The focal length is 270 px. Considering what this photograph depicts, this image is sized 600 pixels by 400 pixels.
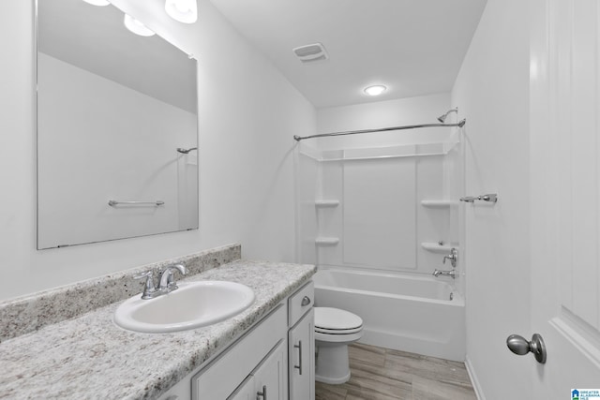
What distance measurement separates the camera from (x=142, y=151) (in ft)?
3.91

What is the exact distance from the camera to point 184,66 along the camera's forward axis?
1.40 meters

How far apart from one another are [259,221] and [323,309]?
0.91 m

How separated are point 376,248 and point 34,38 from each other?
307cm

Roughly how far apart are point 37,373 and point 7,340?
242 millimetres

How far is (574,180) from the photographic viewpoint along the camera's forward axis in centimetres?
51

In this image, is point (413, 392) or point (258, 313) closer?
point (258, 313)

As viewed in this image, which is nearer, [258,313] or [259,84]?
[258,313]

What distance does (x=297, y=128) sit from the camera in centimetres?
287

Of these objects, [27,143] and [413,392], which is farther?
[413,392]

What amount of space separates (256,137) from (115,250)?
126 centimetres

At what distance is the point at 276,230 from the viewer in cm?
232

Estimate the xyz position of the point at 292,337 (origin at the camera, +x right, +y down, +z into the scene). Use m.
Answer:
(-0.03, 0.65, 1.27)

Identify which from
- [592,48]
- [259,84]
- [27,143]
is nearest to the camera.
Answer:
[592,48]

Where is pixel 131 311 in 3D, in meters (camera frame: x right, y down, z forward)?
(-0.56, 0.37, 0.90)

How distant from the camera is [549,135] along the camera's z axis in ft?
1.93

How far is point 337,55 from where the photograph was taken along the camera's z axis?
2.15 metres

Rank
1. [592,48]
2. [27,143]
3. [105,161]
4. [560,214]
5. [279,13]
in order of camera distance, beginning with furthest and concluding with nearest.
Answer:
[279,13] → [105,161] → [27,143] → [560,214] → [592,48]

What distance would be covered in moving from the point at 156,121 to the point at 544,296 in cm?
150

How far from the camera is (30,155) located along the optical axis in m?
0.84

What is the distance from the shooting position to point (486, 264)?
62.9 inches

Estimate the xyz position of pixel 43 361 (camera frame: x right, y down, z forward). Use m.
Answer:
(-0.61, 0.38, 0.65)

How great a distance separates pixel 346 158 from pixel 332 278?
56.5 inches
